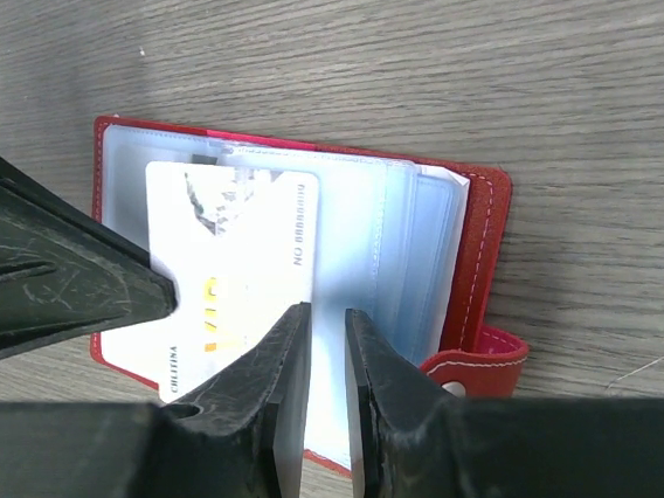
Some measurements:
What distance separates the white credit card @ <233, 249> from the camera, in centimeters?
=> approximately 16.0 centimeters
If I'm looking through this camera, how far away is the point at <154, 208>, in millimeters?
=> approximately 170 millimeters
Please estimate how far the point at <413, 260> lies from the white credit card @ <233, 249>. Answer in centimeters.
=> approximately 5.8 centimeters
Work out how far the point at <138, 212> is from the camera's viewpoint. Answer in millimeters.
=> approximately 184 millimeters
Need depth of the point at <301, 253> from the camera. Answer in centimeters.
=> approximately 15.3 centimeters
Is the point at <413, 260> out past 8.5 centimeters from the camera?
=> yes
